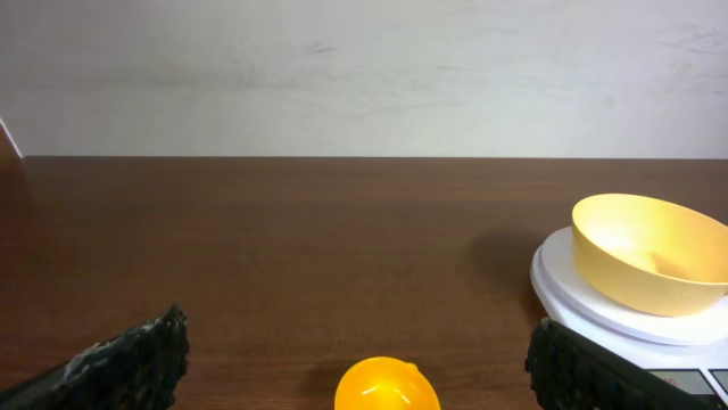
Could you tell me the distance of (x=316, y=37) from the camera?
532 mm

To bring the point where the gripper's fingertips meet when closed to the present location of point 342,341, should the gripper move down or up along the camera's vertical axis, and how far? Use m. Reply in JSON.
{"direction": "down", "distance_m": 0.076}

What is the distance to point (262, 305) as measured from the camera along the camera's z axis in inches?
13.08

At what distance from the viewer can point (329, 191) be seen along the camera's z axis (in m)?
0.519

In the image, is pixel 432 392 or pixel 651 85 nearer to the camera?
pixel 432 392

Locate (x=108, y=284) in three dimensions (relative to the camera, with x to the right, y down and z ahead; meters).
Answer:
(-0.248, 0.076, 0.354)

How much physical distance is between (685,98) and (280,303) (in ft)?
2.252

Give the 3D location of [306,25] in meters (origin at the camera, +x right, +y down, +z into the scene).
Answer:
(-0.083, -0.257, 0.525)

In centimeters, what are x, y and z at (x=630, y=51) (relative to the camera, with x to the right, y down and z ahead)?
(39.7, -23.0, 54.5)

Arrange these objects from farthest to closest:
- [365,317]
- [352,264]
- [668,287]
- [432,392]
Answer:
[352,264]
[365,317]
[668,287]
[432,392]

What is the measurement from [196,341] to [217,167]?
34.5cm

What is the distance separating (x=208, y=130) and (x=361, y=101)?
0.252 metres

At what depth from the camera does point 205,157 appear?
616 millimetres

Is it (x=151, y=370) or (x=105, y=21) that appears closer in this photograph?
(x=151, y=370)

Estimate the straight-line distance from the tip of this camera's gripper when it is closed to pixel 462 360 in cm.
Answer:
22.1

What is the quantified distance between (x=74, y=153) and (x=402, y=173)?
1.803 ft

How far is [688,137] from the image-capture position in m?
0.613

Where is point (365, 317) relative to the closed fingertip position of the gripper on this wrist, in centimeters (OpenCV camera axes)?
(0.2, 6.3, 22.6)

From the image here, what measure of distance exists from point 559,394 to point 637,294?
0.235 metres

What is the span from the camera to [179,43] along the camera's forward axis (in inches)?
21.04

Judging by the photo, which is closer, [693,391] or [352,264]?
[693,391]

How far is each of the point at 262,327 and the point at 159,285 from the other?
0.399 feet

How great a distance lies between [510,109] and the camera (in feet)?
1.928

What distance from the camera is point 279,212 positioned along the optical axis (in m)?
0.472

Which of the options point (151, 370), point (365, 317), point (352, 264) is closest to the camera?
point (151, 370)

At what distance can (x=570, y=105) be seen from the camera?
58.5cm

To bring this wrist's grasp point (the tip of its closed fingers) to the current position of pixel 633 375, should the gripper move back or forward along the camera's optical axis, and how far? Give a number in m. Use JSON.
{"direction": "back", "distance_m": 0.030}
